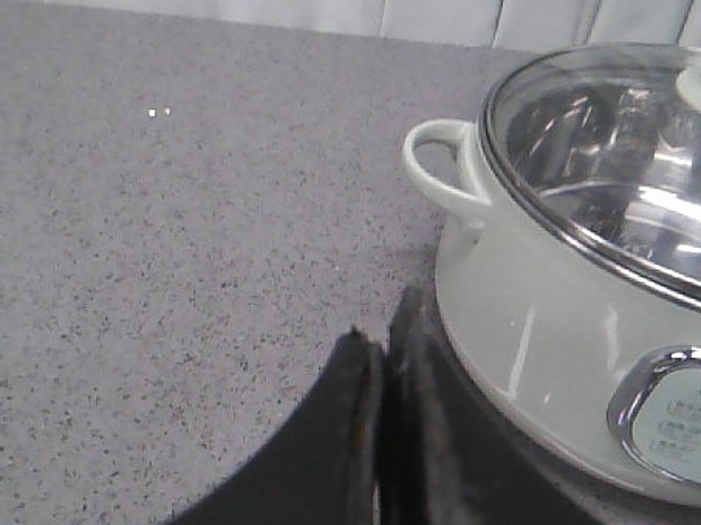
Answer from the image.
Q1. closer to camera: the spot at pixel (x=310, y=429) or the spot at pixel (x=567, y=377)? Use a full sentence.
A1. In this photo, of the spot at pixel (x=310, y=429) and the spot at pixel (x=567, y=377), the one closer to the camera is the spot at pixel (x=310, y=429).

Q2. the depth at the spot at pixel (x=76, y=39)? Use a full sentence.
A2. The camera's distance to the spot at pixel (x=76, y=39) comes out to 26.4 in.

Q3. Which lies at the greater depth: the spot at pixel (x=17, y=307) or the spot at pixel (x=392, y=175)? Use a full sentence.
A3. Given the spot at pixel (x=17, y=307) and the spot at pixel (x=392, y=175), the farther one from the lens is the spot at pixel (x=392, y=175).

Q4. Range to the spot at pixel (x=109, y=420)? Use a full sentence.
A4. The range from the camera to the spot at pixel (x=109, y=420) is 14.9 in.

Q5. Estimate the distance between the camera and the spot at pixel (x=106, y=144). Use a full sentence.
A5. The camera sees the spot at pixel (x=106, y=144) at a depth of 21.8 in.

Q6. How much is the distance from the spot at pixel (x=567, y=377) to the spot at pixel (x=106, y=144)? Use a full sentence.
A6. The distance separating the spot at pixel (x=567, y=377) and the spot at pixel (x=106, y=144) is roughly 14.8 in.

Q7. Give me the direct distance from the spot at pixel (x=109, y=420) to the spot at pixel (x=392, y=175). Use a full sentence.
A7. The direct distance between the spot at pixel (x=109, y=420) and the spot at pixel (x=392, y=175) works out to 10.6 in.

